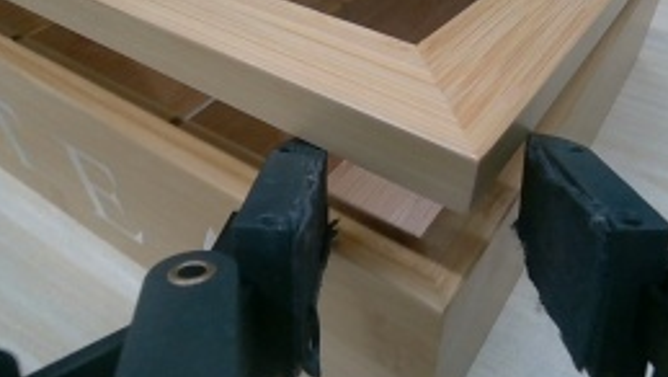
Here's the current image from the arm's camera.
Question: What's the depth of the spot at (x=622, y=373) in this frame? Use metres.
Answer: Approx. 0.08 metres

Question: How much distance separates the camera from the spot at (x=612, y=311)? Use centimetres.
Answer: Approx. 7 centimetres

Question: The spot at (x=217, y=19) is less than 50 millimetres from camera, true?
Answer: Nope

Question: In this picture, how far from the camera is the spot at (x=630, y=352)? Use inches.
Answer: Approx. 3 inches

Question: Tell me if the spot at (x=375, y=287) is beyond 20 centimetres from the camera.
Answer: Nope

